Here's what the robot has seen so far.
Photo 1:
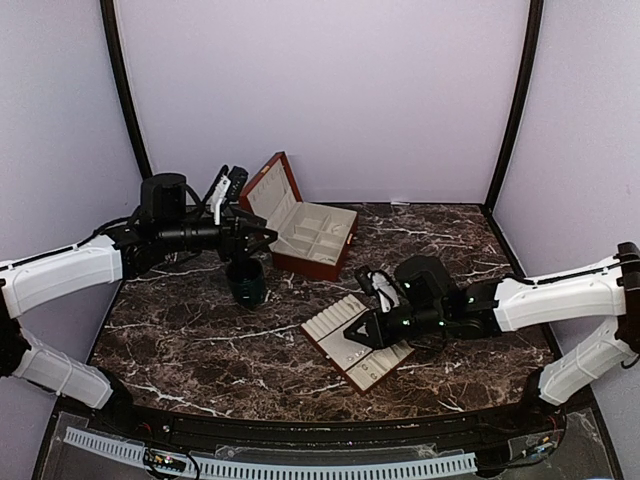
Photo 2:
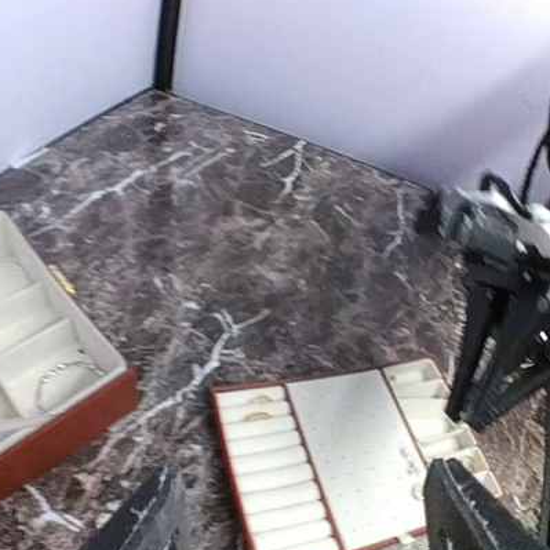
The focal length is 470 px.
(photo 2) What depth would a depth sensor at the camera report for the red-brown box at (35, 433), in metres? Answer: 0.261 m
